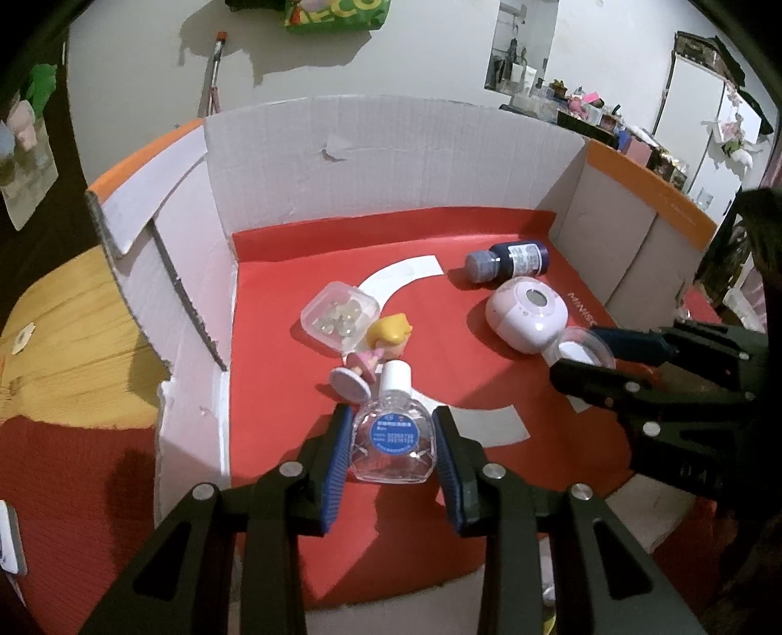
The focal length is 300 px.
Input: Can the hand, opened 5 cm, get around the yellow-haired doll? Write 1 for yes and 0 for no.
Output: 1
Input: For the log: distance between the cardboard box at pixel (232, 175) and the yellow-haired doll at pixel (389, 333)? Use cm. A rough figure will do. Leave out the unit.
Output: 13
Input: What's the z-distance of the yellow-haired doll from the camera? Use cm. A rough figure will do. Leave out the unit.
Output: 14
